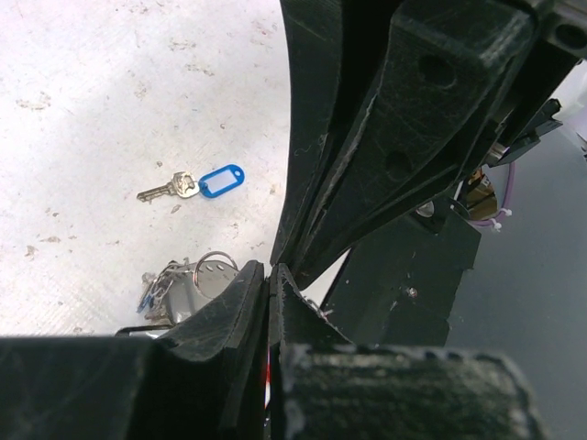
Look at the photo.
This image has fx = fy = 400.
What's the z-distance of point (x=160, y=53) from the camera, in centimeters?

about 39.4 cm

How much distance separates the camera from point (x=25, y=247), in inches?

about 11.1 in

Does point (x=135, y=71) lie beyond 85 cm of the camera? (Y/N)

N

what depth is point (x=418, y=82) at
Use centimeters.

about 8.6 cm

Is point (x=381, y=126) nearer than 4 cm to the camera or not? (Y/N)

N

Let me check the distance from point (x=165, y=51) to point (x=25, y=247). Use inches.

about 9.1 in

